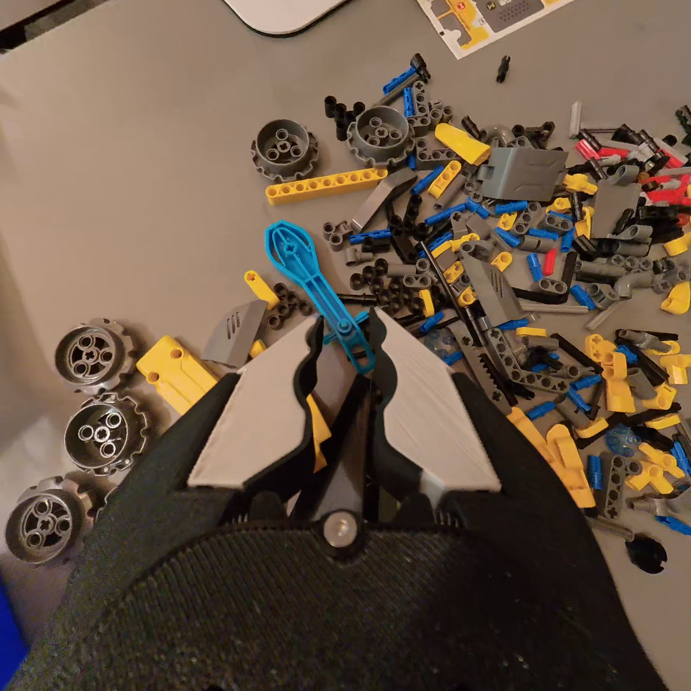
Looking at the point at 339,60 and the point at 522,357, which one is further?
the point at 339,60

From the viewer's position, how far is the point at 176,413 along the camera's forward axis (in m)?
0.155

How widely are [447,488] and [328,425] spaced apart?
0.098 m

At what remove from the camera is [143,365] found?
15.0 centimetres

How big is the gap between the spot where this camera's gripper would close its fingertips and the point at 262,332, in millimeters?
48

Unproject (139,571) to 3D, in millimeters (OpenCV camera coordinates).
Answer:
(-35, 39, 50)

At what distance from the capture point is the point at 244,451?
0.230 feet

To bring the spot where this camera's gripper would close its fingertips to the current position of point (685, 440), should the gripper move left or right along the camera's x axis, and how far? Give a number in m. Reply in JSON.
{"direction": "right", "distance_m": 0.177}

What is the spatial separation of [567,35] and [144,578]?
33.8 centimetres

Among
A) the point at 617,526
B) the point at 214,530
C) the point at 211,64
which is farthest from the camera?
the point at 211,64

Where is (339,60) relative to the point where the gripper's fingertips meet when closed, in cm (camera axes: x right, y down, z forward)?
(-0.4, -17.2, 3.7)

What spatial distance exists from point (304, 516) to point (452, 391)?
0.342ft

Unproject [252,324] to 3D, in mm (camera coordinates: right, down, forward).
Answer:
(-48, -11, 150)

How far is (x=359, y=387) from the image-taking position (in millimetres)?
152

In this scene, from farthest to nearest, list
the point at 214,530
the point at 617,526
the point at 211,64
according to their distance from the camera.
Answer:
1. the point at 211,64
2. the point at 617,526
3. the point at 214,530

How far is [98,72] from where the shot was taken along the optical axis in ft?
0.609

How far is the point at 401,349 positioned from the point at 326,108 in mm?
166

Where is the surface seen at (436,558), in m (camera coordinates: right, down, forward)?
(0.015, 0.036, 0.048)

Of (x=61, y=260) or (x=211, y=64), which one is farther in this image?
(x=211, y=64)

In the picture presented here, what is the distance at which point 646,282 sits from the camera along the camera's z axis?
15.6 centimetres

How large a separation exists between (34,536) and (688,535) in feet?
1.050

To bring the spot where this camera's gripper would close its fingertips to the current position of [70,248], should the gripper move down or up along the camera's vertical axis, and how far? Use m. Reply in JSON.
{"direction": "up", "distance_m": 0.042}

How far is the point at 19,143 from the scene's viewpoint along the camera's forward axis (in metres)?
0.177

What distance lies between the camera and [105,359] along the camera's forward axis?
5.88 inches

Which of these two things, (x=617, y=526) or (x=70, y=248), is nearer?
(x=617, y=526)

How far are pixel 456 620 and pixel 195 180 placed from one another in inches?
8.70

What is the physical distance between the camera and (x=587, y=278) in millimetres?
164
